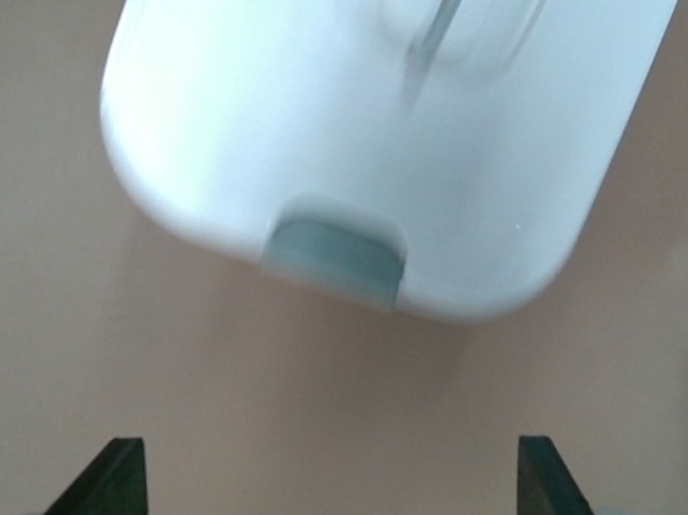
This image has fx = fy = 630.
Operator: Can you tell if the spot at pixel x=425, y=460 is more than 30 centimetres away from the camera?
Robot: Yes
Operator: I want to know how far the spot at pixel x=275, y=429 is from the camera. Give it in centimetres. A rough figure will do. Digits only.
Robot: 47
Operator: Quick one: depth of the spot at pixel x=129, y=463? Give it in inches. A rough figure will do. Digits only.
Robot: 6
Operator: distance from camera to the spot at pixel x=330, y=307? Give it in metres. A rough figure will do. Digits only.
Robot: 0.46
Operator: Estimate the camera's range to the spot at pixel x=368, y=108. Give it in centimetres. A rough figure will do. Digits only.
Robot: 28
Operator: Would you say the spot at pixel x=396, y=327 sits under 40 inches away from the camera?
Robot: Yes
